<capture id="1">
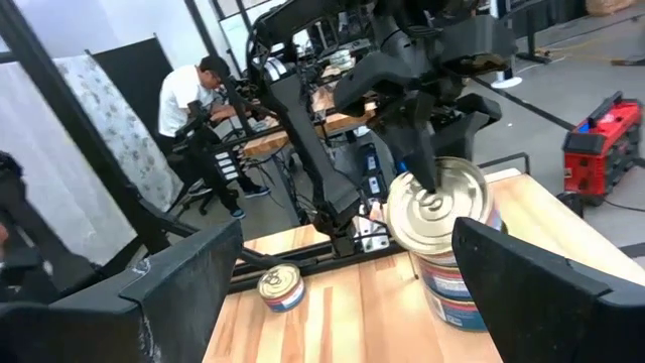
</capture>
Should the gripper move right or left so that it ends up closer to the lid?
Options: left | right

right

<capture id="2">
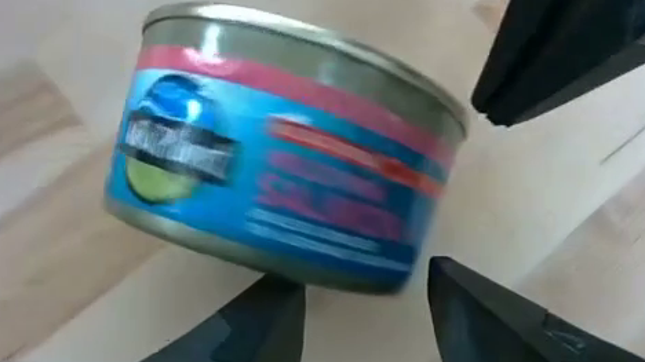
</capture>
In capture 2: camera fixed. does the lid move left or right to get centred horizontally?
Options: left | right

right

